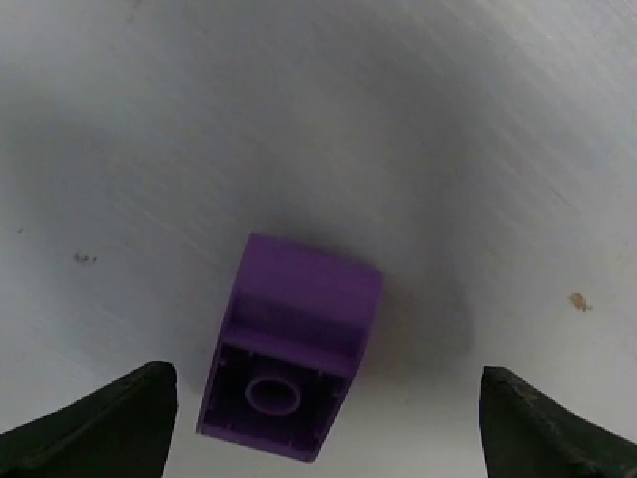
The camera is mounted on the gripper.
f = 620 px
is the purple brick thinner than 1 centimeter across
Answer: no
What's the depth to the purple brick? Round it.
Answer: about 14 centimeters
